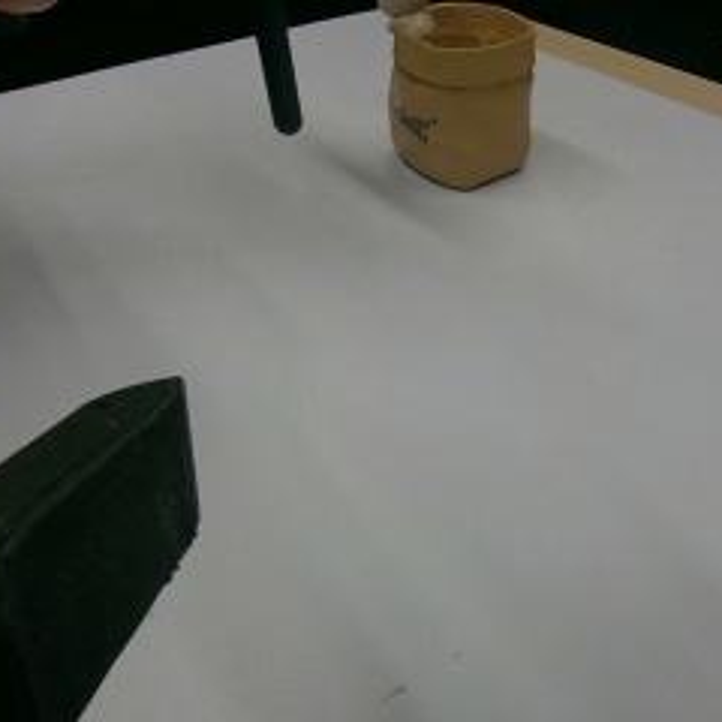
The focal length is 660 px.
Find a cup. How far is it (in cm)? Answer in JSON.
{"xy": [464, 94], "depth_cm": 32.6}
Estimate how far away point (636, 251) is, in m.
0.32
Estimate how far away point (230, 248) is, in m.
0.33
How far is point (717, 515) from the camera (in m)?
0.21
